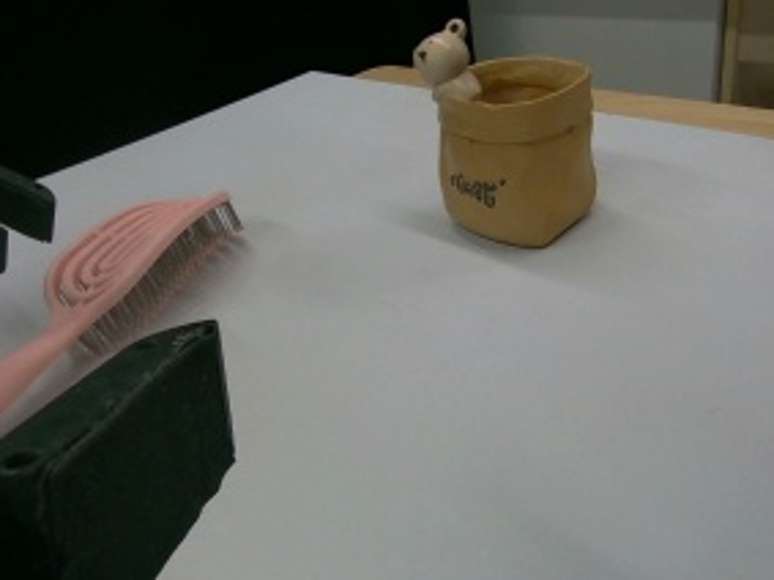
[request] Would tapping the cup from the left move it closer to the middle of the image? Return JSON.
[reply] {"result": "no"}
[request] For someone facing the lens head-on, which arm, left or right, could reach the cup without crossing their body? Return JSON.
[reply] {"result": "left"}
